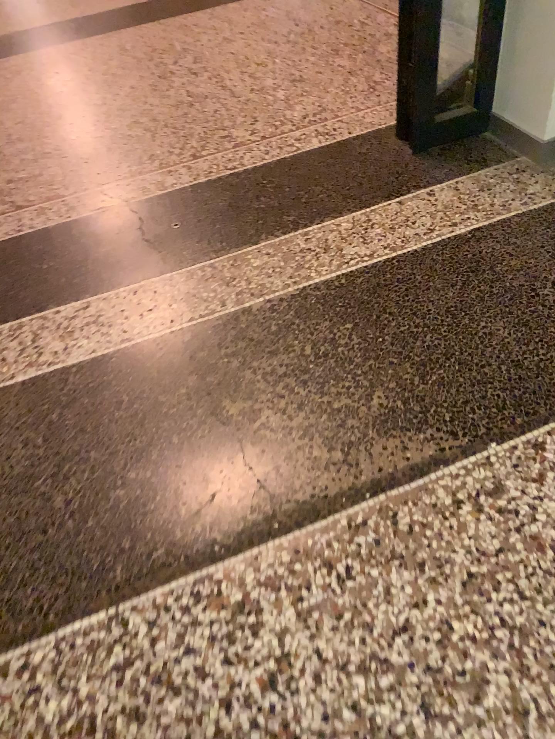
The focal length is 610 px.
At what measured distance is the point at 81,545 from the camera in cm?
131

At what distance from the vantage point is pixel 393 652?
3.61 feet

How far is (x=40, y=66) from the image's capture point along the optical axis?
12.1 ft

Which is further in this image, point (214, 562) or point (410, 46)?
point (410, 46)

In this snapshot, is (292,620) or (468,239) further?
(468,239)

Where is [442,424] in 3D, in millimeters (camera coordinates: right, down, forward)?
(386, 146, 1426)

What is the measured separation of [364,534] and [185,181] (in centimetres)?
167

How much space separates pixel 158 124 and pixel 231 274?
1.30 metres

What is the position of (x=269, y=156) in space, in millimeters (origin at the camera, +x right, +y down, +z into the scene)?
(-30, -842, 2510)

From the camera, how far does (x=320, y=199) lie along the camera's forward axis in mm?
2207

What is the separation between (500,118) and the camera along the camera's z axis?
2.28m

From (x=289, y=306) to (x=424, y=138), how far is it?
0.99m

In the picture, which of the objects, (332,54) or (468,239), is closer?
(468,239)

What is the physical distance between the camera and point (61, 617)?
1210 mm

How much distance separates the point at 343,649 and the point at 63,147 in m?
2.51

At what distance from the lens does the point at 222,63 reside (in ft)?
10.9

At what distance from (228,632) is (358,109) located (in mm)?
2312

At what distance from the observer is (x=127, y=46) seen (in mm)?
3748

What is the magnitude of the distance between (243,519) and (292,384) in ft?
1.31

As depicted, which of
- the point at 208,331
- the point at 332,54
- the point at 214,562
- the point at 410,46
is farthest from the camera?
the point at 332,54

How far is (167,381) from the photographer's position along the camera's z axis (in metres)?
1.64

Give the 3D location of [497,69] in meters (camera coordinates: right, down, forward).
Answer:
(0.79, -1.04, 2.19)

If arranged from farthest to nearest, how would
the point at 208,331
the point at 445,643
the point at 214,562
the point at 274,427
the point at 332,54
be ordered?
the point at 332,54
the point at 208,331
the point at 274,427
the point at 214,562
the point at 445,643
